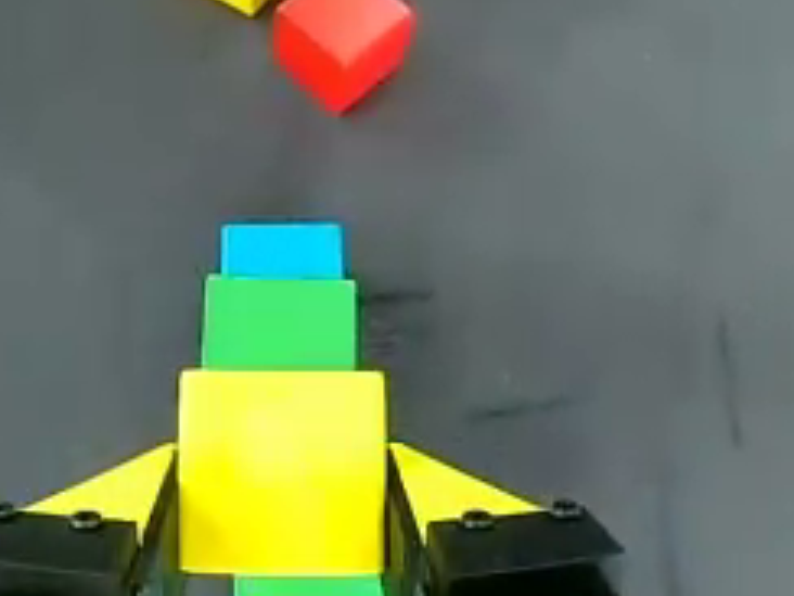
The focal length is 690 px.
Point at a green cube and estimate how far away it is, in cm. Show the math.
Location: (268, 324)
Edges: (203, 322), (356, 322)
Apparent size = 356 - 203 = 153 px
Physical size ≈ 3.0 cm
Depth = focal length × physical size / apparent size = 690 × 3.0 / 153 = 13.5 cm
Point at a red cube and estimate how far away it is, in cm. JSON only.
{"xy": [340, 30], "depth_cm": 19.5}
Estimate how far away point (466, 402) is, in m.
0.19
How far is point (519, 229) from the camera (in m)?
0.20
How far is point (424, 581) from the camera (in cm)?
7.4
